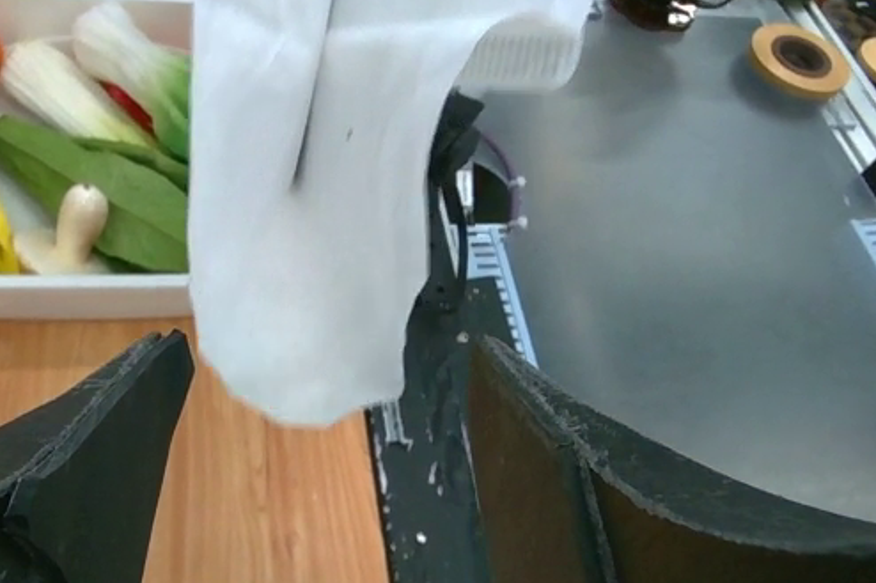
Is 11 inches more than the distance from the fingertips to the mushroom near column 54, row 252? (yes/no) No.
